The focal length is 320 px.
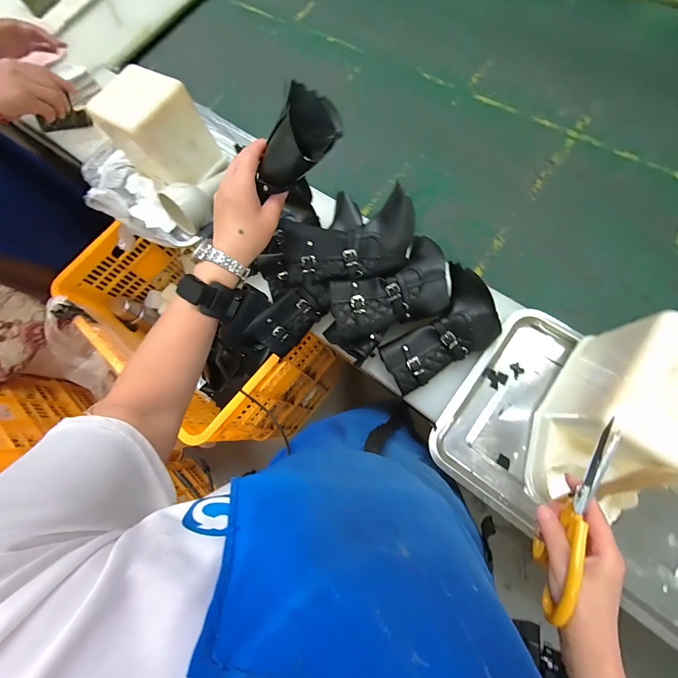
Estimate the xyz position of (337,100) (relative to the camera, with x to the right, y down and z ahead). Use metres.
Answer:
(-0.005, -0.616, 0.824)

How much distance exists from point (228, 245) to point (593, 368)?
0.462m

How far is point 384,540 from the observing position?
192mm

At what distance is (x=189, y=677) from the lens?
0.112 metres

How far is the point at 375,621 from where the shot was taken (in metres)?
0.146

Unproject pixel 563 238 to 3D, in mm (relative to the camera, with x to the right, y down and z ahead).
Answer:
(427, -192, 606)

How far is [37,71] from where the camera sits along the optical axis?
52.9cm

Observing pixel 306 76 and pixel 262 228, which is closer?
pixel 262 228

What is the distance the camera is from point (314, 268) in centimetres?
48.8

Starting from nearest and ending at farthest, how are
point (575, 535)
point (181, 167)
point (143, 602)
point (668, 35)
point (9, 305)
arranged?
point (143, 602), point (575, 535), point (181, 167), point (668, 35), point (9, 305)

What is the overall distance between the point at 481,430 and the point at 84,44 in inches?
55.90

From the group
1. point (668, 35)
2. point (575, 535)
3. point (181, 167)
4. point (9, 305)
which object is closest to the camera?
point (575, 535)

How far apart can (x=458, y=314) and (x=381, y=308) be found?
0.117 meters

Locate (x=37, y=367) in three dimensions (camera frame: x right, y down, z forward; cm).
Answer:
(-98.5, 9.4, 104.0)

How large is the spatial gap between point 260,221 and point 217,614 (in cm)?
31.7

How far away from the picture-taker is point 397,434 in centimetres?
52.9

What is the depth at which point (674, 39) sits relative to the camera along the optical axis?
715 millimetres

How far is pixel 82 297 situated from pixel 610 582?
1.154 meters

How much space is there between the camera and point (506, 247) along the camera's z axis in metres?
0.615

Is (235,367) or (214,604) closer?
(214,604)

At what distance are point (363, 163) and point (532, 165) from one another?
0.428 metres

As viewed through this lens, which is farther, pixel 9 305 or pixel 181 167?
pixel 9 305

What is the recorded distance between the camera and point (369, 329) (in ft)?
1.639
